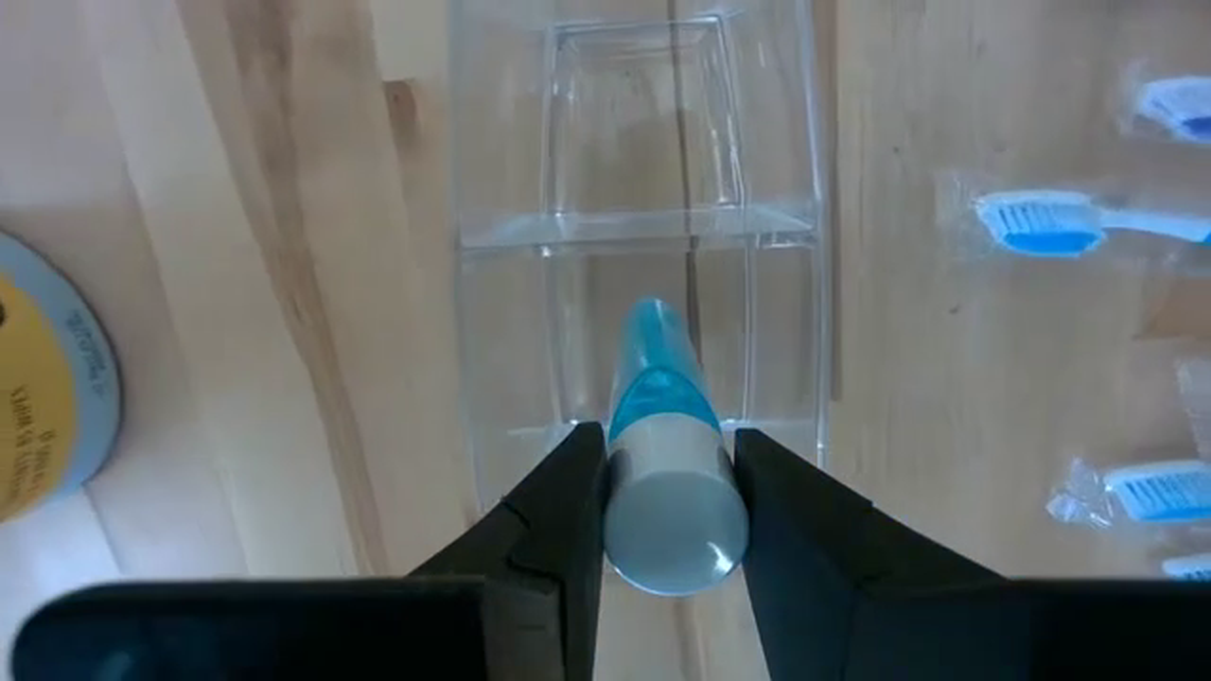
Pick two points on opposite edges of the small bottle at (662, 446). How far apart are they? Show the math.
Physical span: about 1.8 cm
Endpoints: (609, 445), (723, 449)
Span in the image = sqrt((723 - 609)^2 + (449 - 445)^2) = 114 px
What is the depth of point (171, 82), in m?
0.193
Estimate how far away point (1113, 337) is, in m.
0.194
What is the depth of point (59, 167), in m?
0.200
